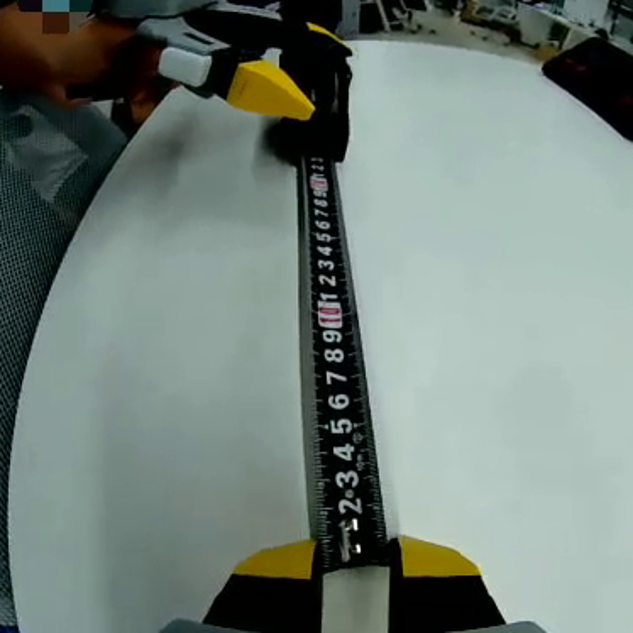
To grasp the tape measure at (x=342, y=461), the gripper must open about 22 mm.
